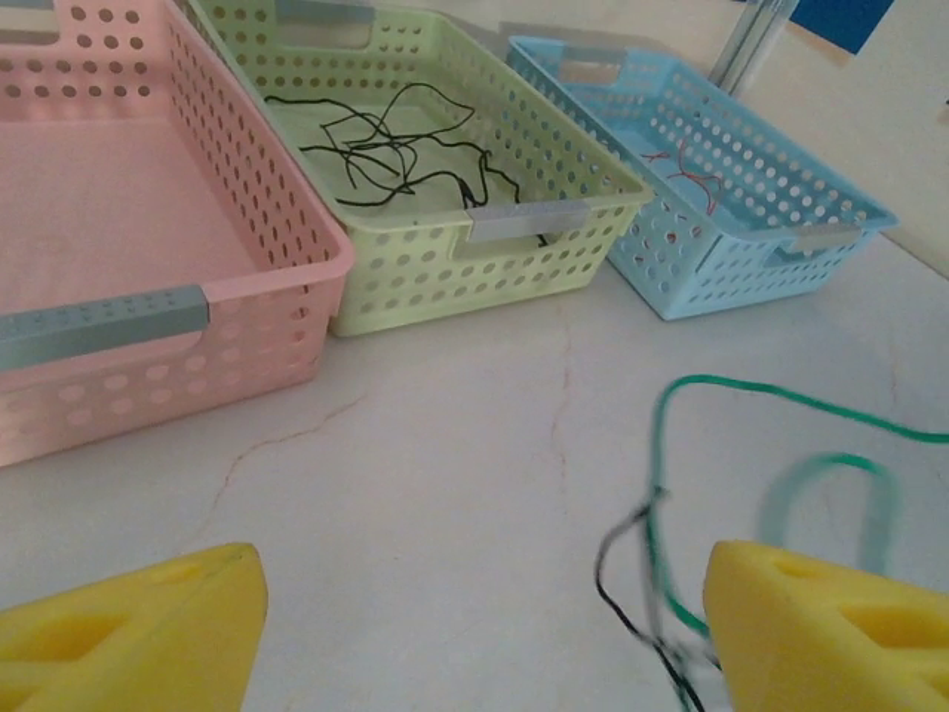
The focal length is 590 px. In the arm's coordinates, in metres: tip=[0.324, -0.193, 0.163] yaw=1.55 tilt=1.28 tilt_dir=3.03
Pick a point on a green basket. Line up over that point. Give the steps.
Green basket: pixel (433, 258)
Going straight down, the gripper lands: below the image
Error right in the image ≈ -0.001 m
Error up in the image ≈ 0.206 m
Image right, in the arm's axes = (cos(yaw), sin(yaw)) = (cos(1.55), sin(1.55)) = (0.021, 1.000)
Image up, in the arm's axes = (-sin(yaw), cos(yaw)) = (-1.000, 0.021)
Move = error right × image right + error up × image up = -0.001 × (0.021, 1.000) + 0.206 × (-1.000, 0.021) = (-0.206, 0.003) m
Goal = tip + move = (0.324, -0.193) + (-0.206, 0.003) = (0.118, -0.190) m
Length of the move = √((-0.206)² + 0.003²) = 0.206 m
Lined up before moving (within 0.02 m)? 0.206 ≥ 0.02, so no
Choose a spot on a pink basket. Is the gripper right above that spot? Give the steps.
Pink basket: pixel (175, 263)
Going straight down, the gripper lands: below the image
Error right in the image ≈ -0.139 m
Error up in the image ≈ 0.227 m
Image right, in the arm's axes = (cos(yaw), sin(yaw)) = (cos(1.55), sin(1.55)) = (0.021, 1.000)
Image up, in the arm's axes = (-sin(yaw), cos(yaw)) = (-1.000, 0.021)
Move = error right × image right + error up × image up = -0.139 × (0.021, 1.000) + 0.227 × (-1.000, 0.021) = (-0.230, -0.134) m
Goal = tip + move = (0.324, -0.193) + (-0.230, -0.134) = (0.094, -0.327) m
Length of the move = √((-0.230)² + (-0.134)²) = 0.266 m
Lined up (within 0.02 m)? 0.266 ≥ 0.02, so no
